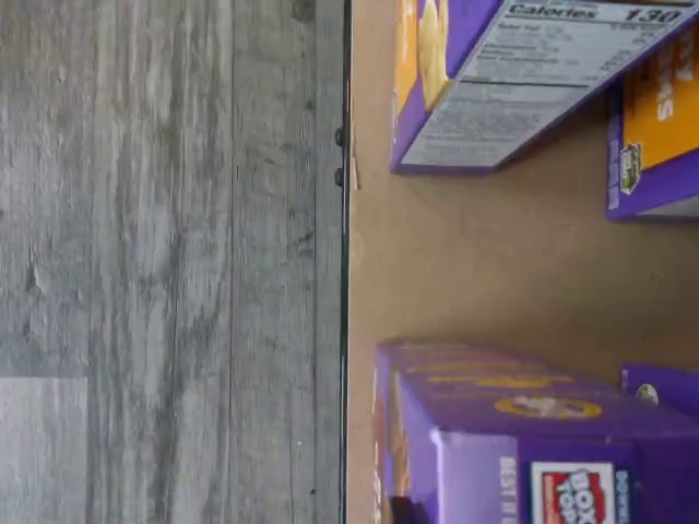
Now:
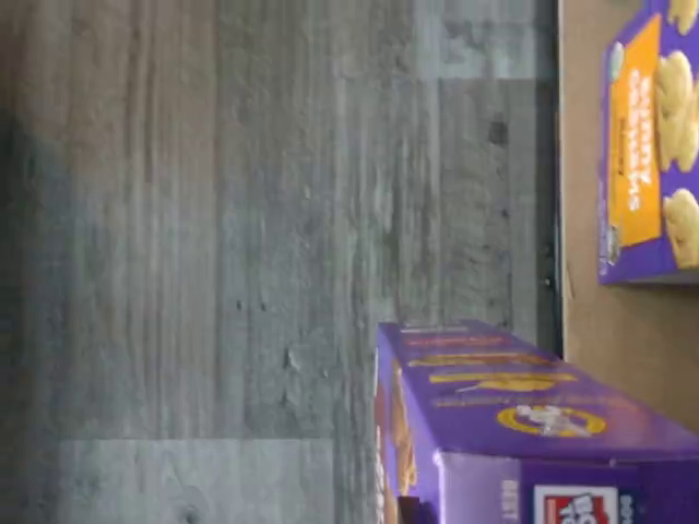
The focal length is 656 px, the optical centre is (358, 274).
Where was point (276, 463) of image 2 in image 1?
[15, 407]
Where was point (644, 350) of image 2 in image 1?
[443, 256]
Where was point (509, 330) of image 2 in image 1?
[312, 246]
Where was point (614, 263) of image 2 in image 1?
[396, 139]
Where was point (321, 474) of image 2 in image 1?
[73, 420]
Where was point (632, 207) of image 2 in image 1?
[404, 57]
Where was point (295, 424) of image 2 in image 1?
[40, 359]
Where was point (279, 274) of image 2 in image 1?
[22, 172]
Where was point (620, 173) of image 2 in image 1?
[399, 19]
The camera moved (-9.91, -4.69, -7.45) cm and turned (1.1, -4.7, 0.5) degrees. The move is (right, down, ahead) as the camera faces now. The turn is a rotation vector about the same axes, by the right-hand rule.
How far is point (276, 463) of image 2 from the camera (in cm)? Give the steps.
Same point in image 1: (15, 407)
Lens distortion: small
With the camera's turn undone = (15, 407) rotated by (-1.1, 4.7, -0.5) degrees = (81, 418)
Shift in x = 81 - 276 = -195 px
Pixels from centre = 81 - 358 = -277 px
Depth = (focal length * move right - pixels from centre * move ahead) / shift = (656 * (-9.91) - (-277) * (-7.45)) / (-195) = (-6500.96 - 2063.65) / (-195) = -8564.61 / (-195) = 43.9 cm
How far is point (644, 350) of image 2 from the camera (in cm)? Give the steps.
Same point in image 1: (443, 256)
Lens distortion: small
With the camera's turn undone = (443, 256) rotated by (-1.1, 4.7, -0.5) degrees = (498, 267)
Shift in x = 498 - 644 = -146 px
Pixels from centre = 498 - 358 = 140 px
Depth = (focal length * move right - pixels from centre * move ahead) / shift = (656 * (-9.91) - 140 * (-7.45)) / (-146) = (-6500.96 - (-1043)) / (-146) = -5457.96 / (-146) = 37.4 cm
